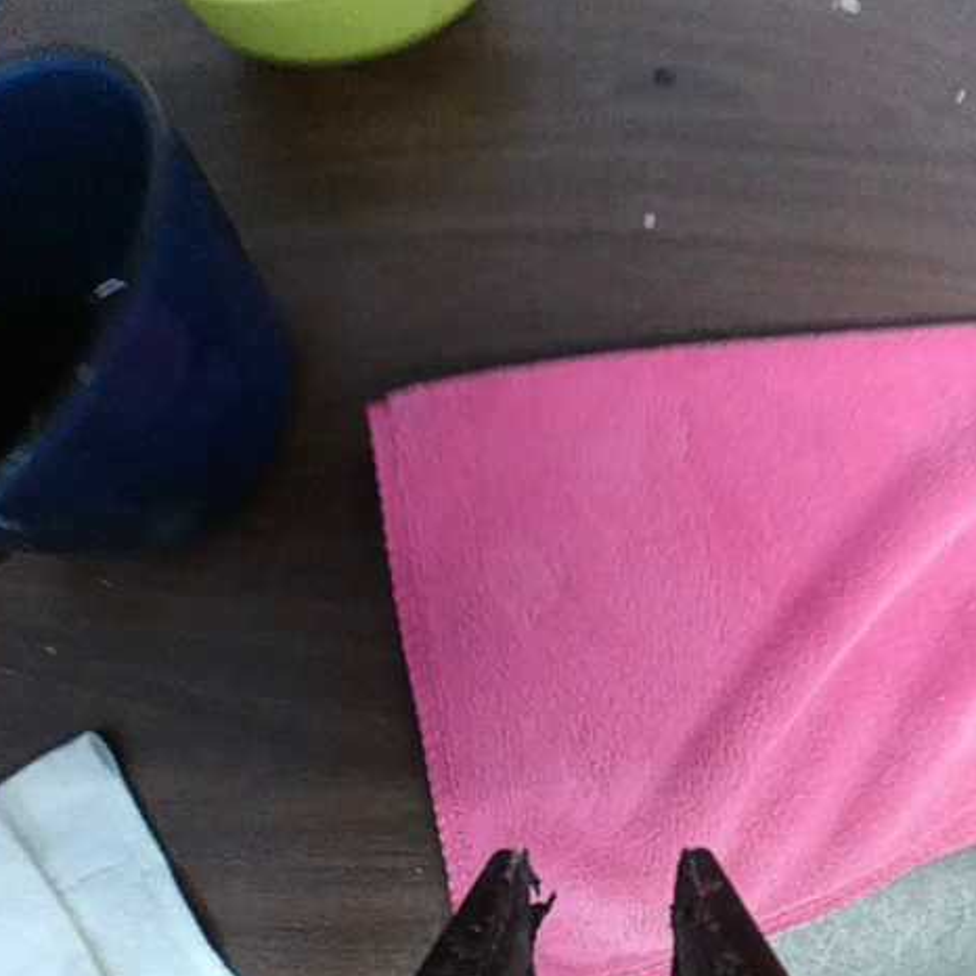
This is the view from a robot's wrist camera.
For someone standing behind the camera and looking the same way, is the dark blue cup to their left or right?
left
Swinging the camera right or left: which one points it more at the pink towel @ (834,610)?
right
